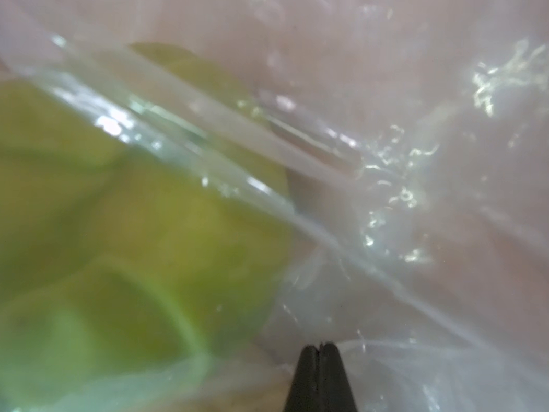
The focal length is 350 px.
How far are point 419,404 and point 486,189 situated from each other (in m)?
0.07

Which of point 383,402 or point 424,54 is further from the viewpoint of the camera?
point 383,402

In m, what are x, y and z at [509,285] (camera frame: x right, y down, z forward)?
(0.051, 0.016, 0.072)

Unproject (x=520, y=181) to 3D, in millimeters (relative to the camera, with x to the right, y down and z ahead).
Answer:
(48, -4, 63)

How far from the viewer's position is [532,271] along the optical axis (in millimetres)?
68

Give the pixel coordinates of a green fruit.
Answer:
(56,232)

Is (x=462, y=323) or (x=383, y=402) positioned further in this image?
(x=383, y=402)

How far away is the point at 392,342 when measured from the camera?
99mm

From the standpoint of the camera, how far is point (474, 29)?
5.8 cm

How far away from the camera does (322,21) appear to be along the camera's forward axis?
76 mm

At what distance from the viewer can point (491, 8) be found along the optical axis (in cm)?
5.5

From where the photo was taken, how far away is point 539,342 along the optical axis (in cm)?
7.3

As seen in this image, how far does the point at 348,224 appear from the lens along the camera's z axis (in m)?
0.09

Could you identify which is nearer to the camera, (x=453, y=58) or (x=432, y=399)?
(x=453, y=58)

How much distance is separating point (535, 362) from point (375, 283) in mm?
38

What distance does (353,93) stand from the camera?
7.8 cm

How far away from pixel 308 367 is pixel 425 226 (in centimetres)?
4.2

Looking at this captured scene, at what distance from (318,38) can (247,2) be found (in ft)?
0.07
